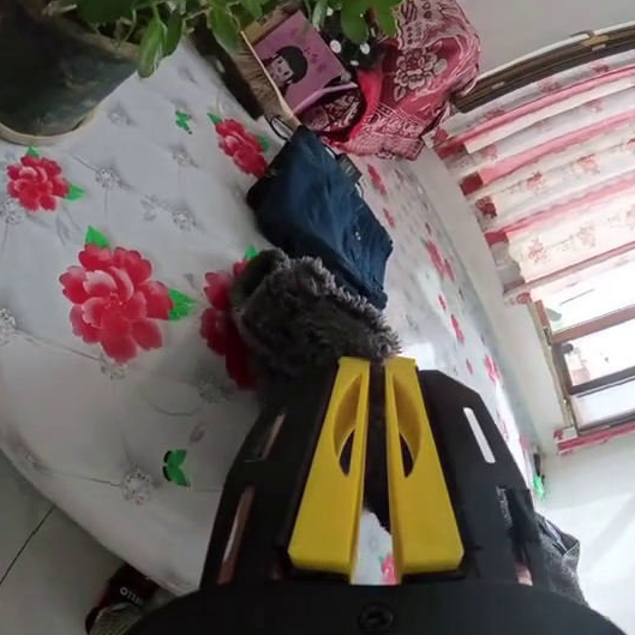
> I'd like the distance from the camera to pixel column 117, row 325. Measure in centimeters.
Close to 29.1 centimeters.
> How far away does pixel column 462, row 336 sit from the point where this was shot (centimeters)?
Depth: 130.8 centimeters.
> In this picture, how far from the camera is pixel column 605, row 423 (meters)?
Close to 1.667 meters.
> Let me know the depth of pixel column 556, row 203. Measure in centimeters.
I'd say 133.2 centimeters.
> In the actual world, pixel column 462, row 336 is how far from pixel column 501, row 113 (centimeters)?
I'd say 102.9 centimeters.
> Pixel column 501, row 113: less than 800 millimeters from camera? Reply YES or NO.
NO
